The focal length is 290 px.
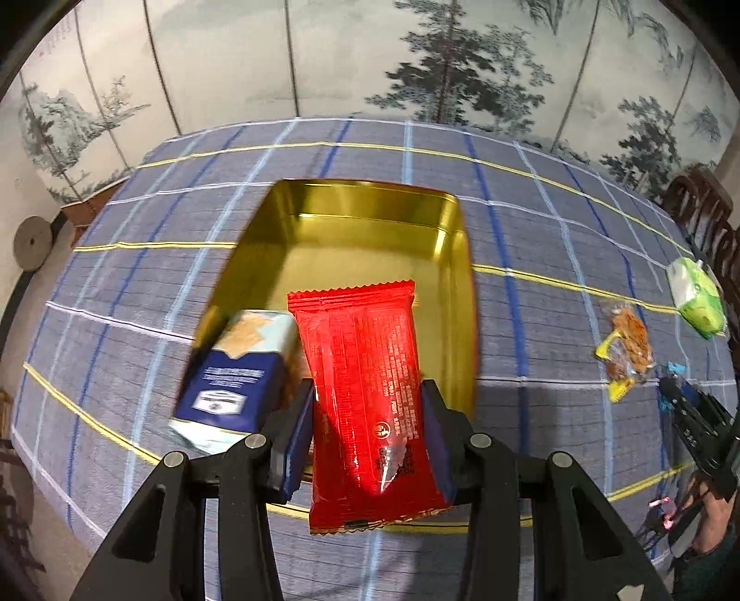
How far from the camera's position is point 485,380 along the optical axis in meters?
0.199

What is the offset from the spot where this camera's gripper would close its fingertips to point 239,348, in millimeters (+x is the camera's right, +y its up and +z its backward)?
(-84, 13, -40)

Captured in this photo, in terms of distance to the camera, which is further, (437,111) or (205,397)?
(437,111)

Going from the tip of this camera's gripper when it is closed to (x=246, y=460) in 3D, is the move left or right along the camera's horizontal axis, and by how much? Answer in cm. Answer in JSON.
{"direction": "left", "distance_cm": 3.3}

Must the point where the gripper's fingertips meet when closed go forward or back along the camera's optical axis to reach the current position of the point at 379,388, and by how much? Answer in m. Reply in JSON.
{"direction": "back", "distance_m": 0.019}

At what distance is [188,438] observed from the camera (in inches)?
4.65

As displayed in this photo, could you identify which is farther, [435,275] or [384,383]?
[435,275]

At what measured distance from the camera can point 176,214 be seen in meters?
0.295

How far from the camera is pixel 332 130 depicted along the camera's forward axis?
396mm

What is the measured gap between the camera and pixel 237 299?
21.0 centimetres

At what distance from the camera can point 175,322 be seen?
0.716ft

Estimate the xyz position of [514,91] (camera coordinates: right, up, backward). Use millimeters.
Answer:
(479, 730, -627)

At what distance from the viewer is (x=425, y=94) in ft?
2.270

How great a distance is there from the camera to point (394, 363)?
11.7cm

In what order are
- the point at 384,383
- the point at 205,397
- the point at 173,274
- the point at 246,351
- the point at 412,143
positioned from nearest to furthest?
the point at 384,383 → the point at 205,397 → the point at 246,351 → the point at 173,274 → the point at 412,143

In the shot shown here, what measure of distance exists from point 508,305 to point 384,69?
852mm

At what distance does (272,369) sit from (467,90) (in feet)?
3.161

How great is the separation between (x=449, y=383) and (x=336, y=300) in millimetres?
116

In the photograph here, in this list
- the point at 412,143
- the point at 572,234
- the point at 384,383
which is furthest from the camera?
the point at 412,143

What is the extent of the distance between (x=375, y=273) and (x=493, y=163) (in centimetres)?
28.8

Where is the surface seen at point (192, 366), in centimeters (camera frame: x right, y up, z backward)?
(-11.1, -3.3, -15.2)

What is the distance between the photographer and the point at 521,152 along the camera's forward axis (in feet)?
1.292

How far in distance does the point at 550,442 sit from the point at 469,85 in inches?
37.70

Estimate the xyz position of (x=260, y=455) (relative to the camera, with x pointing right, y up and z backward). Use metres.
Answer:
(-0.031, -0.040, -0.069)

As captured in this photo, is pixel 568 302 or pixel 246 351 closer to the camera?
pixel 246 351

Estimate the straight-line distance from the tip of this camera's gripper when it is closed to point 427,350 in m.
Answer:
0.093

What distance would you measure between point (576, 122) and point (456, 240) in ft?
3.435
